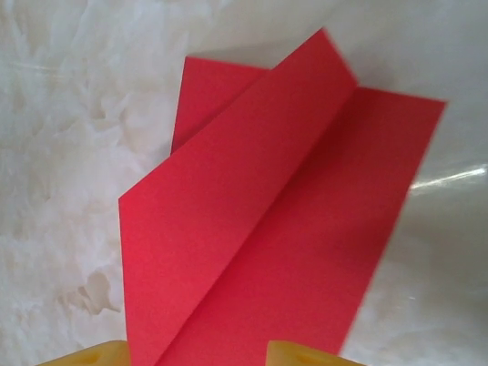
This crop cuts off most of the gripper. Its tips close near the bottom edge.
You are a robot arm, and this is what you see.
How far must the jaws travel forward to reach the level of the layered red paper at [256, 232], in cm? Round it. around 5 centimeters
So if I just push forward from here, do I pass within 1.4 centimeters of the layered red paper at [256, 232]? no
